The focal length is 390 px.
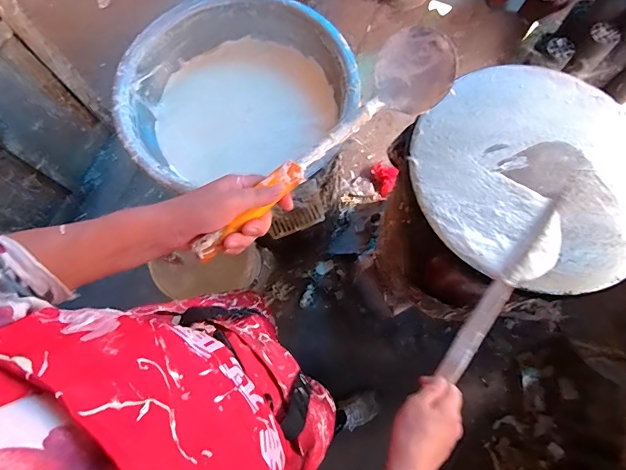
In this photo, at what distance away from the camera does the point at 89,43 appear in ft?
6.04

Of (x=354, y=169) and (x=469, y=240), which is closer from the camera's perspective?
(x=469, y=240)

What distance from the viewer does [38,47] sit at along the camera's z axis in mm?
1189

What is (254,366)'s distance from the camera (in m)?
0.46

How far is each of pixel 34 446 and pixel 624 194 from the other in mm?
719

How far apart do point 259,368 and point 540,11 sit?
1941 mm

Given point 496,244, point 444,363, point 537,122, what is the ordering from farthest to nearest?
point 537,122 > point 496,244 > point 444,363

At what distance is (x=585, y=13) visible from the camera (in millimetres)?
1453

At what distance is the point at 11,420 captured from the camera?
7.30 inches

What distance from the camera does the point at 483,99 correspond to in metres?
0.63

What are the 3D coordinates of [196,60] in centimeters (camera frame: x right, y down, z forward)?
(-28.6, -42.9, 97.0)

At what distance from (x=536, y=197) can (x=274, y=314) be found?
978 mm

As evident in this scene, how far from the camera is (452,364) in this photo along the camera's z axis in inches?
19.22

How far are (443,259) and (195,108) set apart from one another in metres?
0.66

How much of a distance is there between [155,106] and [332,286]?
79.4 centimetres

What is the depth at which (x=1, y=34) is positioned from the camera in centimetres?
109.2

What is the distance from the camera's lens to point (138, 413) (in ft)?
0.74

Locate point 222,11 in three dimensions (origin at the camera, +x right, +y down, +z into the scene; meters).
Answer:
(-0.209, -0.515, 0.907)

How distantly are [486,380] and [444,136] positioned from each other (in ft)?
3.29

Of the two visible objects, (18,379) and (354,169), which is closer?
(18,379)

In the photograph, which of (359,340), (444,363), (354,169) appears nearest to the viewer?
(444,363)

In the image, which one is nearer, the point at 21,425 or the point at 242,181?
the point at 21,425

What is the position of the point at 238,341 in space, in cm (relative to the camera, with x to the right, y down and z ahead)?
(-9.0, 12.8, 47.3)
